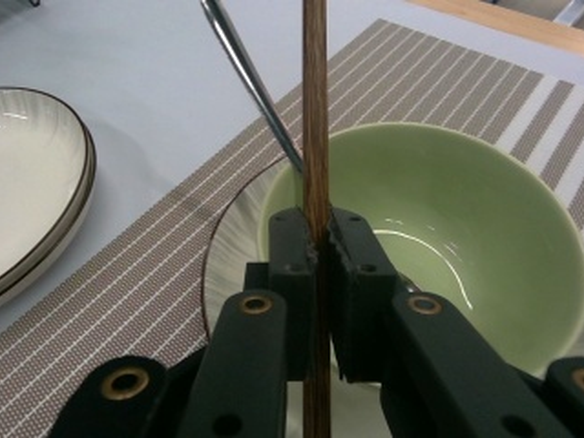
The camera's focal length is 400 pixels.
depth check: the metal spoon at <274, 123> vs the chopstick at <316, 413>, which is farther the metal spoon
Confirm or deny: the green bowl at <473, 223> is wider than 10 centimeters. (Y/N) N
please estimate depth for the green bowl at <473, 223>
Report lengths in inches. about 7.5 inches
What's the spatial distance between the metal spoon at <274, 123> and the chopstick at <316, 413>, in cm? about 12.1 centimeters
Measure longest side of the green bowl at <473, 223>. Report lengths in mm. about 114 millimeters
